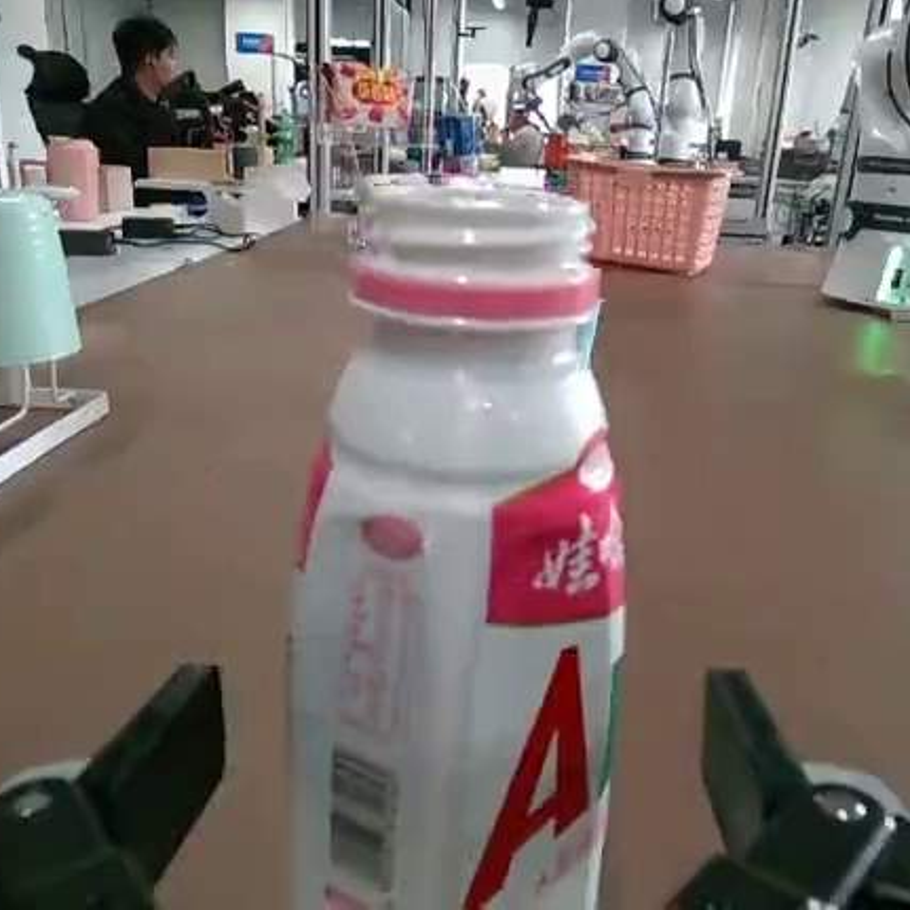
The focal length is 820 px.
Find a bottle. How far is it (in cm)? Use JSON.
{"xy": [457, 594], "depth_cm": 12.2}
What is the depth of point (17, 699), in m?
0.29
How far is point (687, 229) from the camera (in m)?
1.34
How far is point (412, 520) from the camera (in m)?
0.12
